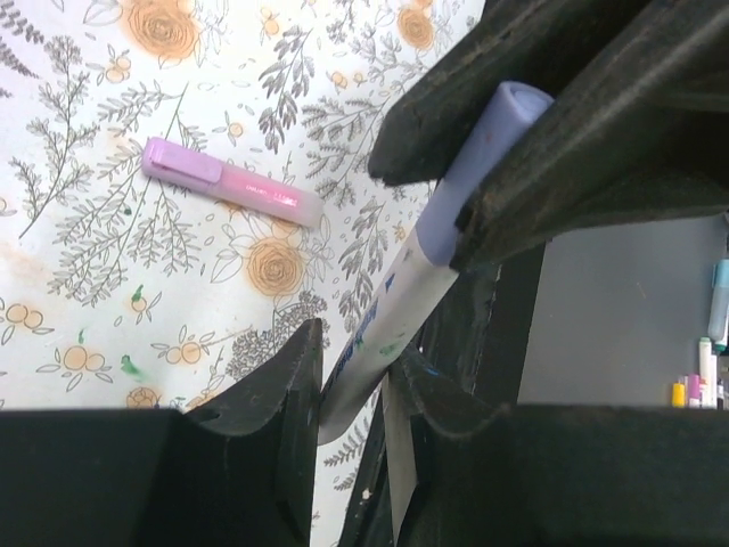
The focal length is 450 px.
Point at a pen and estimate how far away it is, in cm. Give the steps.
Position in the image: (418, 278)
Endpoints: (401, 250), (453, 281)
Apparent size = sqrt((453 - 401)^2 + (281 - 250)^2) = 61 px
Real size: about 1.1 cm
Distance = focal length * real size / apparent size = 450 * 1.1 / 61 = 8.1 cm
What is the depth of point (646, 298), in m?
0.54
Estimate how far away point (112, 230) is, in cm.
25.9
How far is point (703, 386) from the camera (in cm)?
56.5
